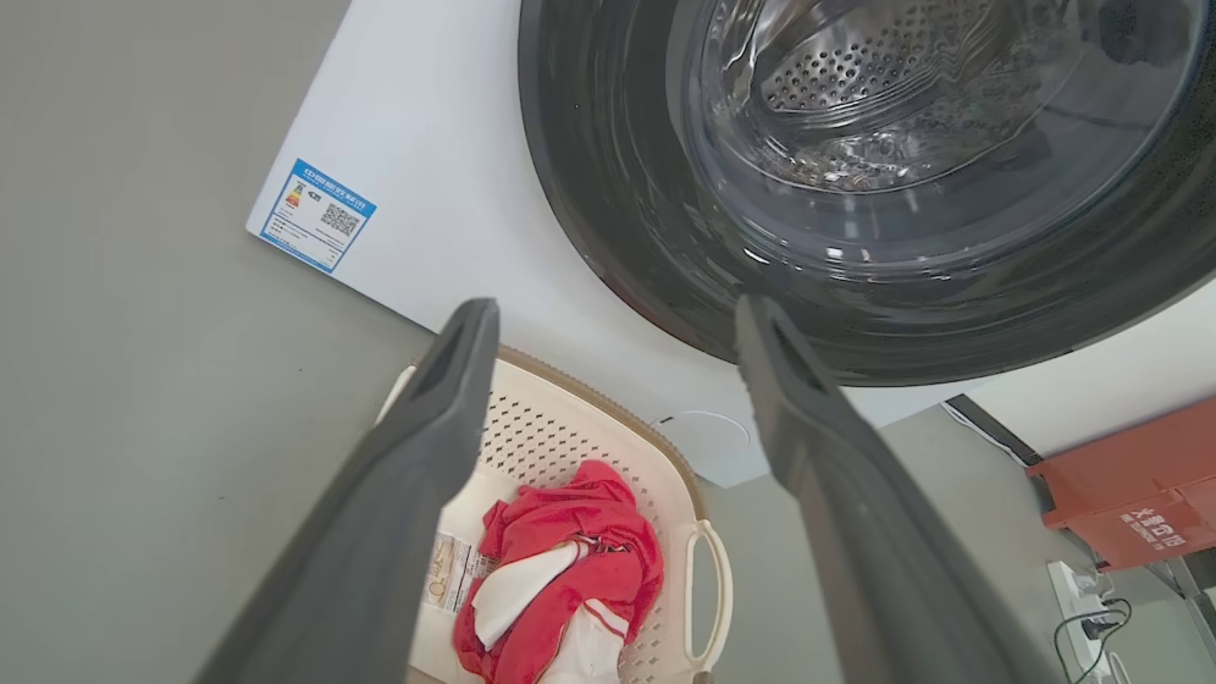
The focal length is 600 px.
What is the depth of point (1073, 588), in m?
1.549
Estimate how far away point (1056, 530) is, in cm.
172.0
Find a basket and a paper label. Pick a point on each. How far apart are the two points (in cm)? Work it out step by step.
Basket: pixel (556, 425), depth ≈ 56.6 cm
Paper label: pixel (321, 211), depth ≈ 56.5 cm
Gap in the image plane ≈ 29.8 cm
Depth gap = 56.6 − 56.5 = 0.1 cm
Distance = √(gap in the image plane² + depth gap²) = √(29.8² + 0.1²) = 29.8 cm
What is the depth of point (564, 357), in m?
0.651
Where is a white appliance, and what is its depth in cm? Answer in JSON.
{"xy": [403, 203], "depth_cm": 54.5}
